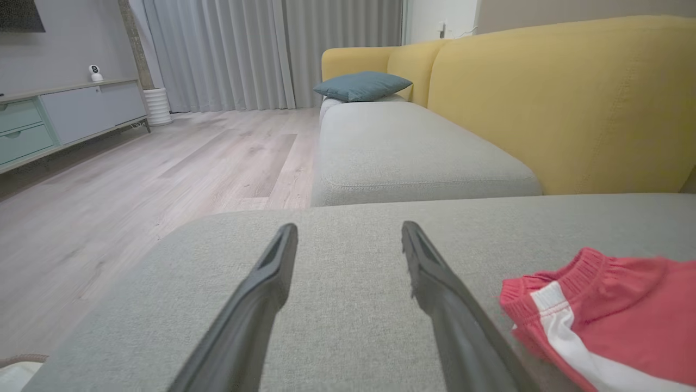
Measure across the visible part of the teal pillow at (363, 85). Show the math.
True span ≈ 63.0 cm
Opposite edges: (315, 91), (411, 81)
Apparent span = √((411 - 315)² + (91 - 81)²) = 97 px
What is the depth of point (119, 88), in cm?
215.8
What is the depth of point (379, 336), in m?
0.227
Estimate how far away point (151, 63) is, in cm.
305.0
